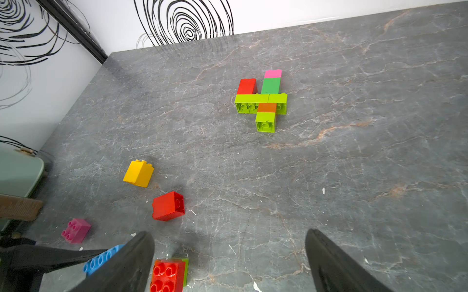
What's the left-right separation from the fingertips to the pink brick? Use meters. No need to be exact.
Answer:
0.29 metres to the left
Camera distance of the pink brick? Use meters. No need to be exact.
Answer:
0.30 metres
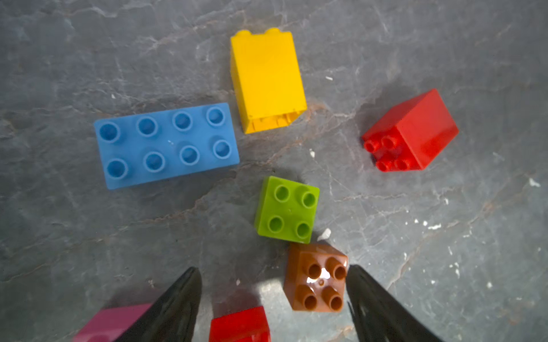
What's the left-right separation from the fingertips to the blue brick located at (165, 145)? Use meters. No need to be exact.
Answer:
0.05 metres to the left
Camera distance of the blue brick located at (165, 145)? Use meters. No need to be exact.
Answer:
0.10 metres
